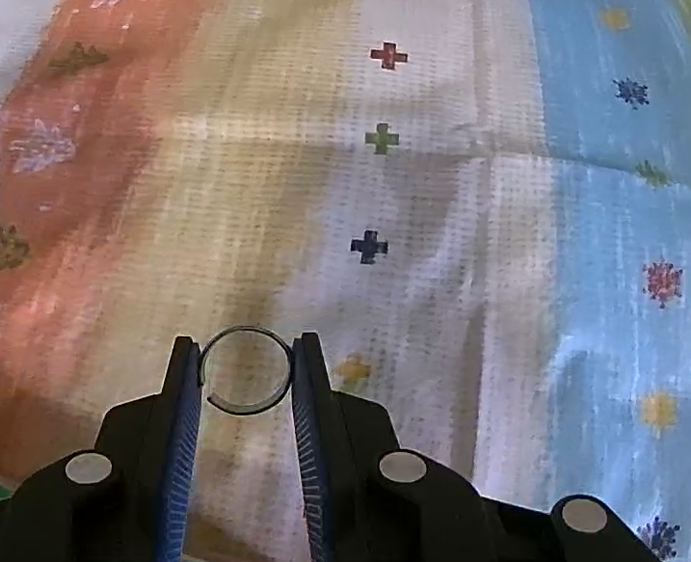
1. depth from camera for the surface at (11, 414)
23.5 centimetres.
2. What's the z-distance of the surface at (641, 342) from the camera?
24.1 centimetres.
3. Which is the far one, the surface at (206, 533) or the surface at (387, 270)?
The surface at (387, 270).
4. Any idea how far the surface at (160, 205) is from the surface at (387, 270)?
11.4 centimetres.
